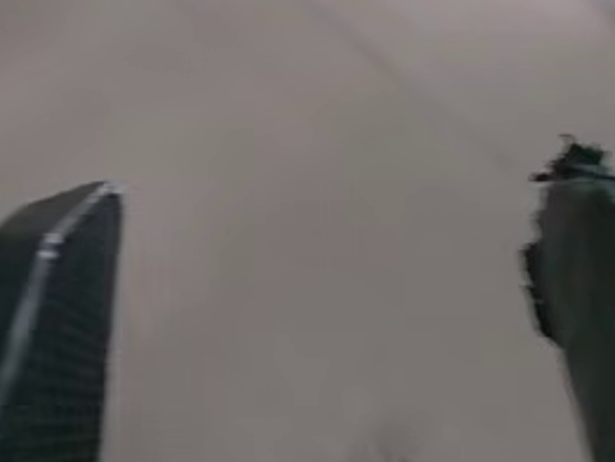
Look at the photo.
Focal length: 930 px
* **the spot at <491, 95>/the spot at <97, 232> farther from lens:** the spot at <491, 95>
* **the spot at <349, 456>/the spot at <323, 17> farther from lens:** the spot at <323, 17>
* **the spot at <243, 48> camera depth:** 0.291 metres
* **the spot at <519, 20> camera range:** 0.326 metres
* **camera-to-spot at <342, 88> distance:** 0.291 metres
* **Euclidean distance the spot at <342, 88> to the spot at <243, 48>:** 0.034 metres
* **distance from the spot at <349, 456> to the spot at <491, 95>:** 0.136 metres
